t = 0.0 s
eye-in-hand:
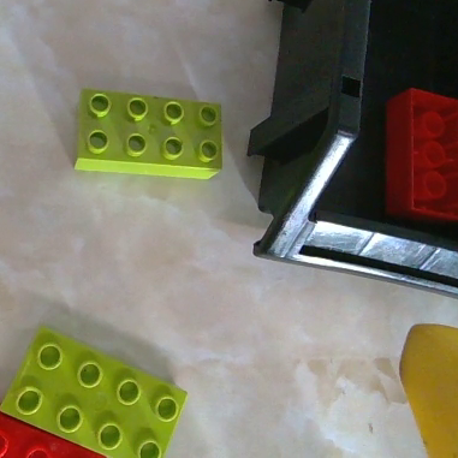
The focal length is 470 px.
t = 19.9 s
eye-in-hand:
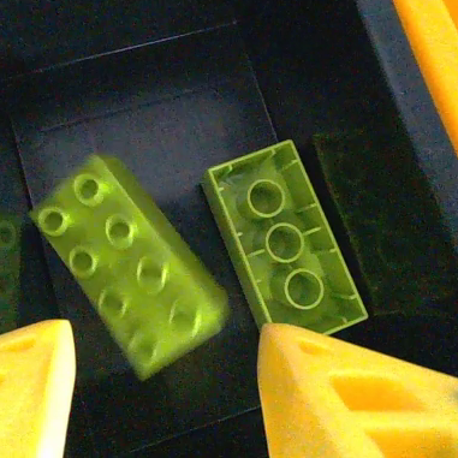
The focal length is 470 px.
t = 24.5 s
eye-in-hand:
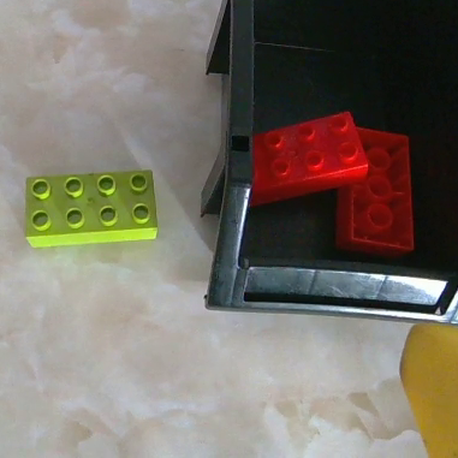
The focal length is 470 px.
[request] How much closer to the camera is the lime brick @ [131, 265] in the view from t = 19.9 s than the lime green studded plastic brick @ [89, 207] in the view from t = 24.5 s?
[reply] 3.5 inches
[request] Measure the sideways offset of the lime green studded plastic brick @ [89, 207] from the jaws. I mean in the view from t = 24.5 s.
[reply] 1.5 inches left
